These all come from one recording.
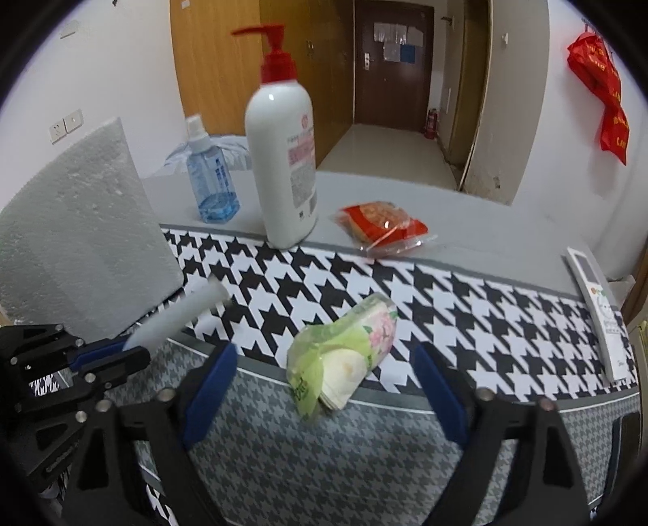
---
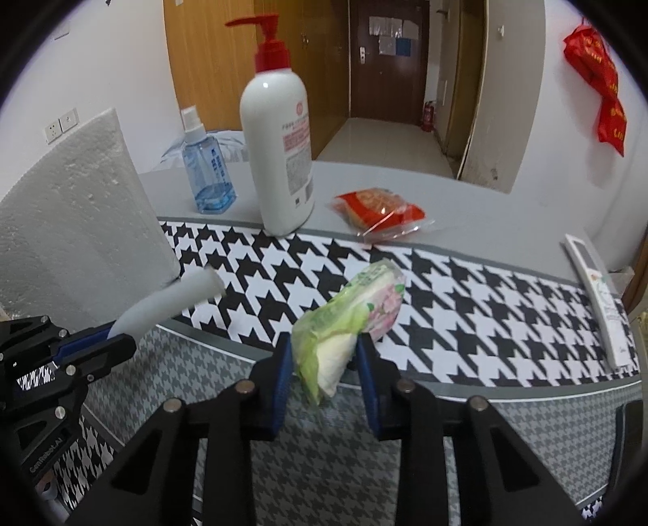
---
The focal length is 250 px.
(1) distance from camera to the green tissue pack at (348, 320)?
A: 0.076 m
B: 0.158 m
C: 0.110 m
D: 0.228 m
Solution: C: 0.110 m
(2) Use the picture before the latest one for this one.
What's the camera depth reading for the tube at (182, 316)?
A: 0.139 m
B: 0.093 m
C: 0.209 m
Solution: A: 0.139 m
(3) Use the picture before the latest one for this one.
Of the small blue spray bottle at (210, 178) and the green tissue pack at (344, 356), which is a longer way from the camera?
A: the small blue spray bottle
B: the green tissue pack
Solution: A: the small blue spray bottle
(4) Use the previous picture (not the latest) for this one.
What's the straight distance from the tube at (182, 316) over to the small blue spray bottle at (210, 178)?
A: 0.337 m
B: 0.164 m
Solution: B: 0.164 m
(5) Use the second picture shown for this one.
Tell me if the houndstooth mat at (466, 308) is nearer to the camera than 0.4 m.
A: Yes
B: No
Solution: A: Yes
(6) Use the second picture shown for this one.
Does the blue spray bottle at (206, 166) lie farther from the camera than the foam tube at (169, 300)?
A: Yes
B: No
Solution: A: Yes
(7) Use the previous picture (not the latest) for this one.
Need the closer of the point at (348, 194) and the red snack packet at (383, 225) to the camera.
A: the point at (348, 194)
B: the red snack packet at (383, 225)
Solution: B: the red snack packet at (383, 225)
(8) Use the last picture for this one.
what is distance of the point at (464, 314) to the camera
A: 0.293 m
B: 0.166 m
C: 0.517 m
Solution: B: 0.166 m
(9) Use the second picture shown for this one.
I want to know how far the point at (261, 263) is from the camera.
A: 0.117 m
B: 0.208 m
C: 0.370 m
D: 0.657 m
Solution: B: 0.208 m
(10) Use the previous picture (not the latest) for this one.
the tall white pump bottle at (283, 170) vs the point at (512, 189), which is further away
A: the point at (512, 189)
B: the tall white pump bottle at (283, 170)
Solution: A: the point at (512, 189)
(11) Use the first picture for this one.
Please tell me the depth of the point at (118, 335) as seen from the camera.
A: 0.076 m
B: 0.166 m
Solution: B: 0.166 m
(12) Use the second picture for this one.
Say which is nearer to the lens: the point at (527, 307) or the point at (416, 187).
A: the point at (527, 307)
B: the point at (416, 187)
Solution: A: the point at (527, 307)
